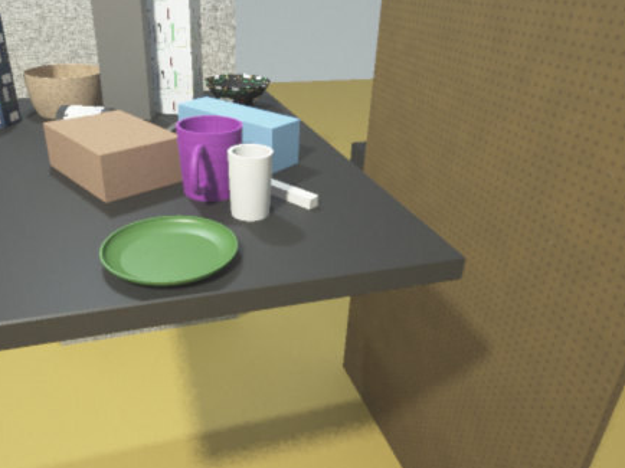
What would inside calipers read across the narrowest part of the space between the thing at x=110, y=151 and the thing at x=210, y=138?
10 mm.
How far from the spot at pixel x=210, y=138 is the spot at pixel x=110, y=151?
124 mm.
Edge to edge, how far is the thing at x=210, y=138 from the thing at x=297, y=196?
21 mm.
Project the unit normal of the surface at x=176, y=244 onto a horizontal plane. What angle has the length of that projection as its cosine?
90°.
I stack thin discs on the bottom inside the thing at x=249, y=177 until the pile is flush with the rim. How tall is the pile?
76 mm.
